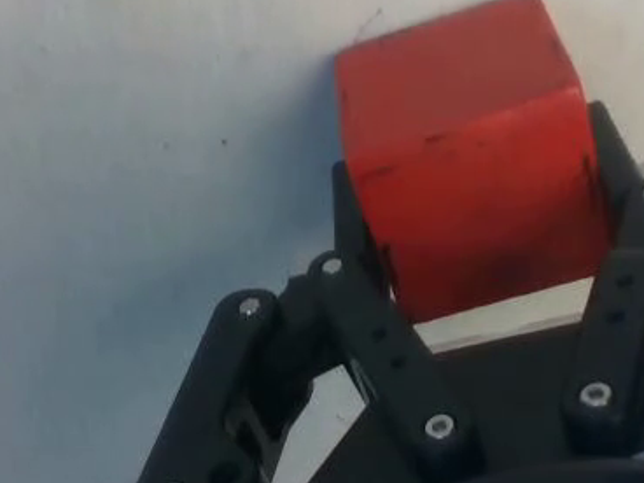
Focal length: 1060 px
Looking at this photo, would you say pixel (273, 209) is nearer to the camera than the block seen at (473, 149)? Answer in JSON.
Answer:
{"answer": false}
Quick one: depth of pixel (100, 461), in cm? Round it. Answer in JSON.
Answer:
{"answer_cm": 33}
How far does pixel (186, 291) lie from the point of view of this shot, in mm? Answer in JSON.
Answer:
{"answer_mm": 297}
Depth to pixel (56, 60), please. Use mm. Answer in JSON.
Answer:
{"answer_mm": 256}
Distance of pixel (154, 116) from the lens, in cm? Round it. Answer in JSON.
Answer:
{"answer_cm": 27}
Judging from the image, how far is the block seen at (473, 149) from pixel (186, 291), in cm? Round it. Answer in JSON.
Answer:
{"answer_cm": 11}
